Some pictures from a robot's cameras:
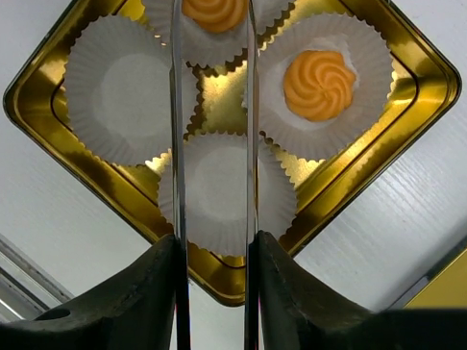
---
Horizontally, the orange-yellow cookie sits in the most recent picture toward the right.
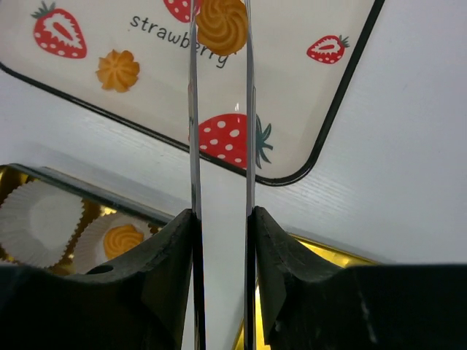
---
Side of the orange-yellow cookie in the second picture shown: left.
